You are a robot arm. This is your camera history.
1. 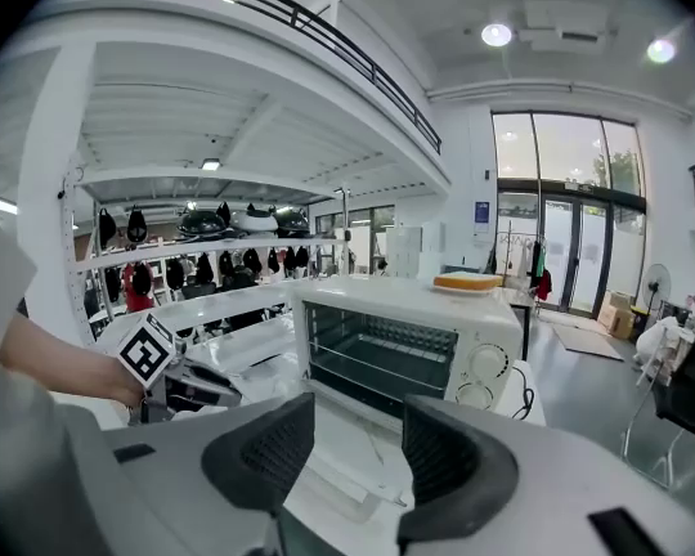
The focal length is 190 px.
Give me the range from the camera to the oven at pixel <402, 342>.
0.53 meters
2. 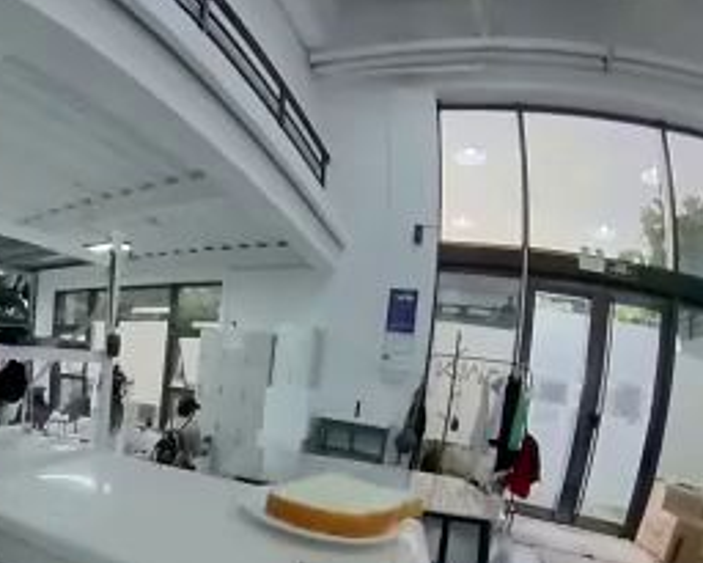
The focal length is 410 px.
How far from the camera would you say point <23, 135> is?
2.21 meters
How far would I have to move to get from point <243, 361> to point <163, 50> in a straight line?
3.08 meters
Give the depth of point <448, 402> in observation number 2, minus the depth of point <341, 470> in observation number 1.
3.90 meters
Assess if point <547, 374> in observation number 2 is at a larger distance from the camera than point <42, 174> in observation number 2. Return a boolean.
True
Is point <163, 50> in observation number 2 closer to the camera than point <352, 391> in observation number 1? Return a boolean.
False
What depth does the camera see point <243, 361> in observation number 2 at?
4.24 meters
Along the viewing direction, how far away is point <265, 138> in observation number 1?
2.21 meters
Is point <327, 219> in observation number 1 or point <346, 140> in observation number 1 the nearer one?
Point <346, 140> in observation number 1
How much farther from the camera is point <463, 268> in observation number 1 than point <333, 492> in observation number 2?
3.43 meters
